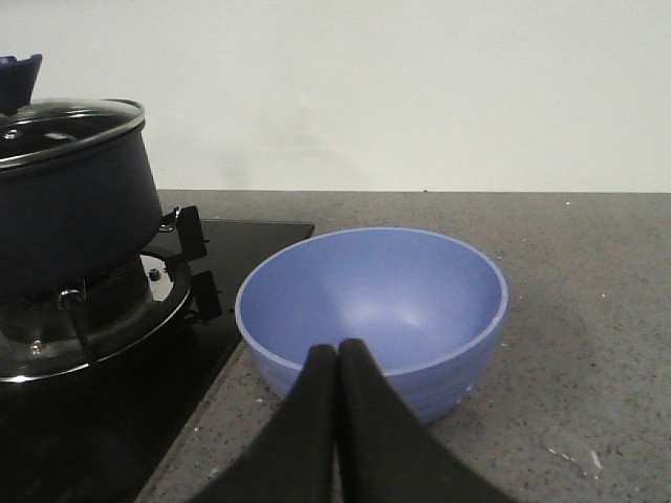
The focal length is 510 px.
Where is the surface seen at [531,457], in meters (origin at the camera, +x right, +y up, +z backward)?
(0.097, -0.110, -0.263)

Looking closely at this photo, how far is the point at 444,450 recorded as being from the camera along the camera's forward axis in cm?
7.2

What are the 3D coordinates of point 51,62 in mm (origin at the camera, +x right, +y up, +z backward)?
(-337, 209, -606)

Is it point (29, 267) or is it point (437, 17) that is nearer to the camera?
point (29, 267)

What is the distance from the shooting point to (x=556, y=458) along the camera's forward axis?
0.261m

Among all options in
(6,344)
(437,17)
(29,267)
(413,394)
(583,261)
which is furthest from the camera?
(437,17)

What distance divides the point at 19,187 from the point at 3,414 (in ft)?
0.472

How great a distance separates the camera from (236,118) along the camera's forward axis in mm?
598

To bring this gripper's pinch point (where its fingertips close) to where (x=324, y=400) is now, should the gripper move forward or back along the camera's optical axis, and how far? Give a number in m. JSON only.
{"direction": "back", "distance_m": 0.031}

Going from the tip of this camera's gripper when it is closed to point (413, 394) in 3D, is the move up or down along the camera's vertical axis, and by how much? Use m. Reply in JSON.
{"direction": "down", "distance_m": 0.036}

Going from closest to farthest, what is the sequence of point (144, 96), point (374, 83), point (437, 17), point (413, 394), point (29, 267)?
point (413, 394), point (29, 267), point (437, 17), point (374, 83), point (144, 96)

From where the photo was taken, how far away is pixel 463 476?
0.065 metres

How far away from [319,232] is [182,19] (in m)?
0.276

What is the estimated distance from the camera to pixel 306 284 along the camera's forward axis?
339 mm

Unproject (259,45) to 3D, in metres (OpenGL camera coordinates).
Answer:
(-0.086, 0.210, -0.556)

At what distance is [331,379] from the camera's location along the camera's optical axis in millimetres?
94

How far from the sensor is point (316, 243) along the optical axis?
34.2 centimetres

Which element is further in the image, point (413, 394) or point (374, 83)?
point (374, 83)

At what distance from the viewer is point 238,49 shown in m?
0.561

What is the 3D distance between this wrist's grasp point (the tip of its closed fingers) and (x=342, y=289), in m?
0.237

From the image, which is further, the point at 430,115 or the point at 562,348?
the point at 430,115

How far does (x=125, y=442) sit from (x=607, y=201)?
0.474m

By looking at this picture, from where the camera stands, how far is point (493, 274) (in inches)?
11.52

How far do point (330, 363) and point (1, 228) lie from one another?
28.2 centimetres

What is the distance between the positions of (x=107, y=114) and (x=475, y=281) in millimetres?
280

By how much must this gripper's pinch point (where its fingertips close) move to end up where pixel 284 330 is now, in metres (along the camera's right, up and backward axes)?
(-0.034, -0.024, -0.198)

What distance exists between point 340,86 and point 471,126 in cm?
14.8
